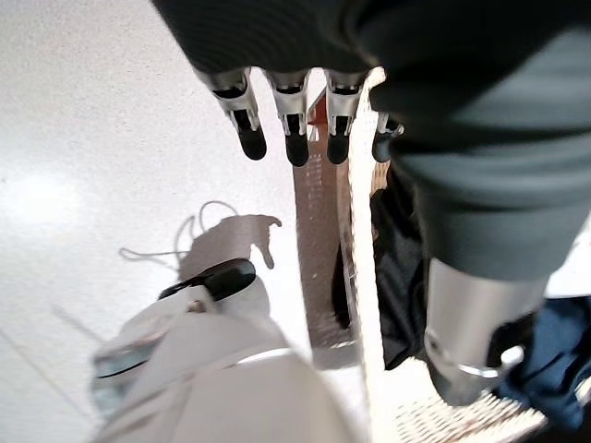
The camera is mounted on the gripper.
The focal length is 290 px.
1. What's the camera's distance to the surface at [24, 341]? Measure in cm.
54.6
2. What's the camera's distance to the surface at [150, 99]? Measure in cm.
57.1
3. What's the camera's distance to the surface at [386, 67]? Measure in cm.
6.1
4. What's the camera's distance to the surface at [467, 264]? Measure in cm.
8.4
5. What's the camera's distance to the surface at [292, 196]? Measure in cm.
63.3
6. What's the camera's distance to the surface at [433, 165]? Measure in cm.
6.8
